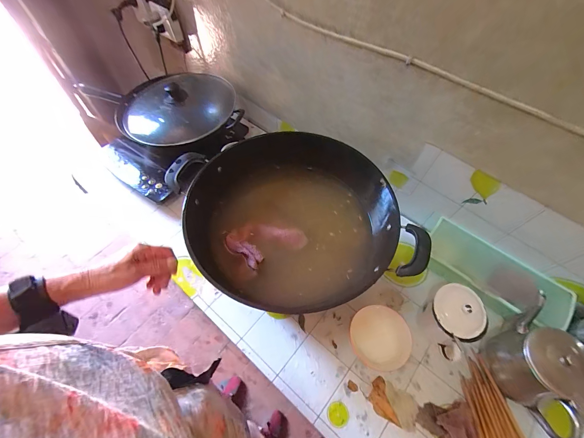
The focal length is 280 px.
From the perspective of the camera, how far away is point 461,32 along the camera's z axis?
16.12 inches

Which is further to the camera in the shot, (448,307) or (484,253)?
(484,253)

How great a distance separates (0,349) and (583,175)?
713 mm

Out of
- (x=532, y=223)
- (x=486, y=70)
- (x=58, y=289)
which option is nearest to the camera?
(x=58, y=289)

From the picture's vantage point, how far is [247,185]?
0.589 metres

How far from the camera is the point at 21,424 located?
0.547 feet

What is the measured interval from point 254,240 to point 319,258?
0.429 ft

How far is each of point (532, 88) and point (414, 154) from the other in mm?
213

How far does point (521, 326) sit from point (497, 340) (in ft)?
0.159

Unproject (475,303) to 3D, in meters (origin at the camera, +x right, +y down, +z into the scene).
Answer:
(0.331, 0.153, 0.501)

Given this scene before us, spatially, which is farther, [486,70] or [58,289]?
[486,70]

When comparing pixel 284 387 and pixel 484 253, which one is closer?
pixel 284 387

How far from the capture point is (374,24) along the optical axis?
0.480m

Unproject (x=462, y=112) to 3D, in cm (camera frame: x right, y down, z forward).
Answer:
(29.2, -18.3, 47.6)

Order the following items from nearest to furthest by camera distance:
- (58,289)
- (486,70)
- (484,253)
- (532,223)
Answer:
(58,289)
(486,70)
(532,223)
(484,253)

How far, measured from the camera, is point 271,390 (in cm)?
110.2

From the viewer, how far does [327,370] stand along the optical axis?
0.542m

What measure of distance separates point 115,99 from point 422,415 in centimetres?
106.2

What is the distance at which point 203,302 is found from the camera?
2.012 feet

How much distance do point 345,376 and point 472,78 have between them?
56.1 centimetres

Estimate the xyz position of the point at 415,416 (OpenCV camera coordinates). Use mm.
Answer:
(225, 361, 506)

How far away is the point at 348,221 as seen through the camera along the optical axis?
558 mm

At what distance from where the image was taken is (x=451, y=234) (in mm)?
629
